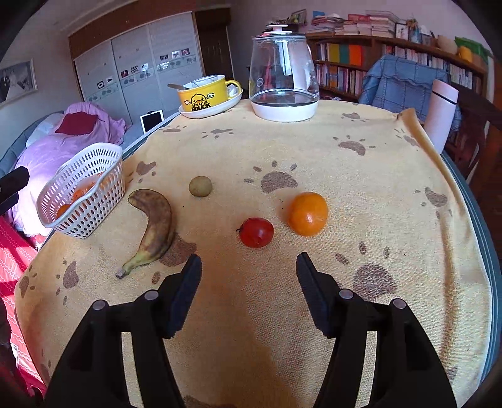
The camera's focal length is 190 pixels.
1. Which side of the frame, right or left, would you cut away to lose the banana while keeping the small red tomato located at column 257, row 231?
Left
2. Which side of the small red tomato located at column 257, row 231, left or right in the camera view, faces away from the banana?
Right
